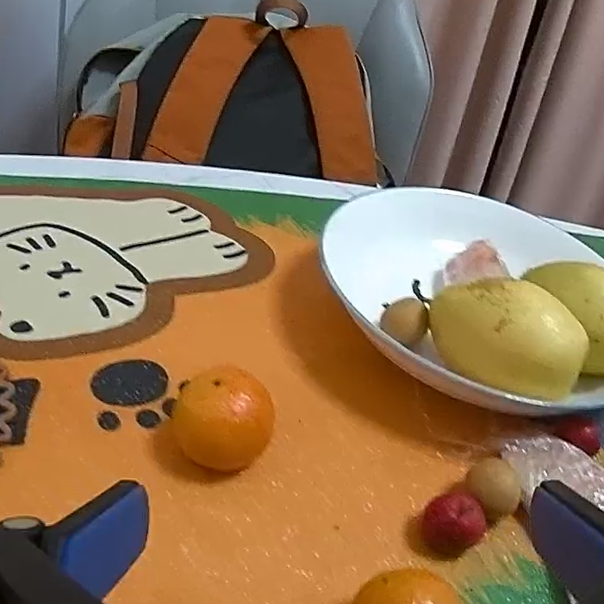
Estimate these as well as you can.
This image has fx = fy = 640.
Which arrow key, left or right, moves a cursor on this image from the orange seen at (x=221, y=416) toward the yellow-green fruit seen at (x=504, y=334)? Return JSON.

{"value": "right"}

In a photo editor, should I drag the yellow-green fruit seen at (x=504, y=334) right or left to bring it horizontally closer to the orange seen at (x=221, y=416)? Return JSON.

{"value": "left"}

